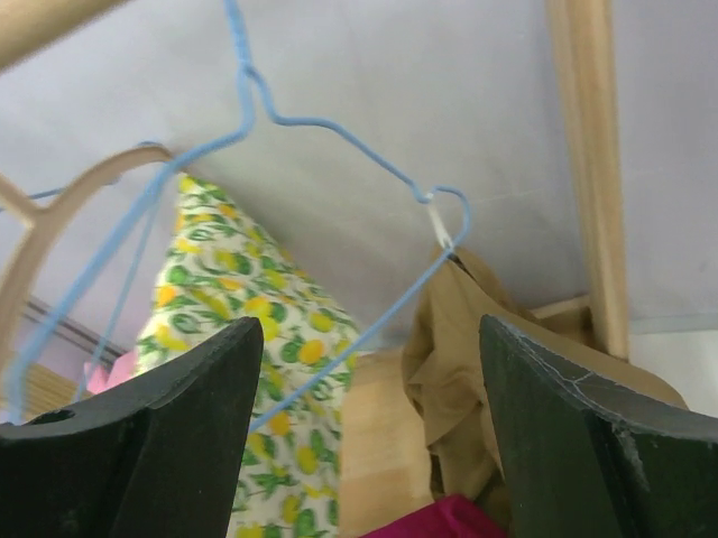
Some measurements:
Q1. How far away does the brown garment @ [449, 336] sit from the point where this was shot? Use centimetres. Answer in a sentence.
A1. From the look of it, the brown garment @ [449, 336] is 39.7 centimeters from the camera.

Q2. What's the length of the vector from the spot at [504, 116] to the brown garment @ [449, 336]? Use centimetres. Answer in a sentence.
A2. The distance separating the spot at [504, 116] and the brown garment @ [449, 336] is roughly 18.8 centimeters.

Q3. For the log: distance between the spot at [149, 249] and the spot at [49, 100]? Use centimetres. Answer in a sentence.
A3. The direct distance between the spot at [149, 249] and the spot at [49, 100] works out to 22.9 centimeters.

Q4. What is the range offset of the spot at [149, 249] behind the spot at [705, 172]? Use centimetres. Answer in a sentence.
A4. The spot at [149, 249] is farther from the camera than the spot at [705, 172] by 24.5 centimeters.

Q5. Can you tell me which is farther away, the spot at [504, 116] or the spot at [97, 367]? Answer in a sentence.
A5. Checking the spot at [504, 116] against the spot at [97, 367], the farther from the camera turns out to be the spot at [97, 367].

